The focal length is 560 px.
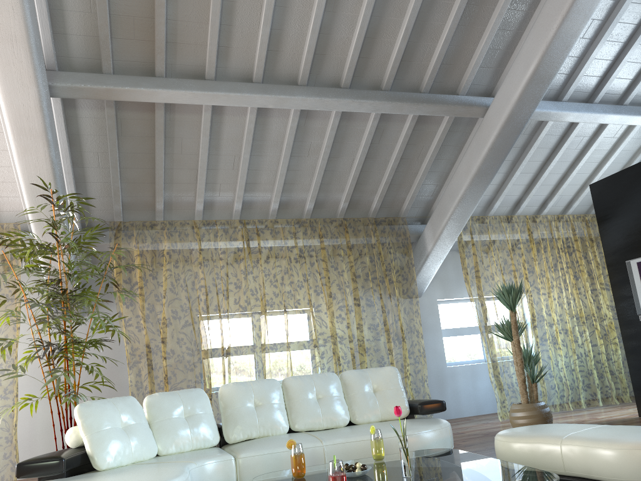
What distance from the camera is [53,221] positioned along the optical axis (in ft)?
14.1

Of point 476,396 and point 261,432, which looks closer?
point 261,432

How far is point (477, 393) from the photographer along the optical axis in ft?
25.0

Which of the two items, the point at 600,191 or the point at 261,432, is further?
the point at 600,191

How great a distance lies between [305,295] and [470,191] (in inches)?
254

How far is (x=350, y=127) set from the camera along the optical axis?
5.81 metres

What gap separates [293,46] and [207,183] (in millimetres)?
1819

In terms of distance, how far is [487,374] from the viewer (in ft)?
25.4

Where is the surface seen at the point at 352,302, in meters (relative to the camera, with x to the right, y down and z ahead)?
(0.70, 1.34, 12.05)

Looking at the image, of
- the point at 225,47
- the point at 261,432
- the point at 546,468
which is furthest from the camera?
the point at 225,47

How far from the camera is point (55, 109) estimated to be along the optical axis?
15.9 feet

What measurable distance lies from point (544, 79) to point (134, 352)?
958cm

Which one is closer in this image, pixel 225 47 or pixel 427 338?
pixel 225 47

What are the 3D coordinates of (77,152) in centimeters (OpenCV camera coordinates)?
(-232, -84, 531)

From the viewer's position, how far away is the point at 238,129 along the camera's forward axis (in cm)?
552

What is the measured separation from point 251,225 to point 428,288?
5.52 m

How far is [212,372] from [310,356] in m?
1.98

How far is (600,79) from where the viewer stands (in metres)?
6.06

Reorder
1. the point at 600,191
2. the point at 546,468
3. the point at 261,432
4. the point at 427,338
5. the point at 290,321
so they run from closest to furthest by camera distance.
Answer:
the point at 546,468 → the point at 261,432 → the point at 600,191 → the point at 427,338 → the point at 290,321

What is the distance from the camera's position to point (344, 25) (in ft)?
16.0

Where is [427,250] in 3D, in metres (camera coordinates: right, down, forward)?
(1.33, 0.12, 6.93)

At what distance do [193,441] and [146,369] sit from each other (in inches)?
322

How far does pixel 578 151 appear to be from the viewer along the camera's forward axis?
693 cm
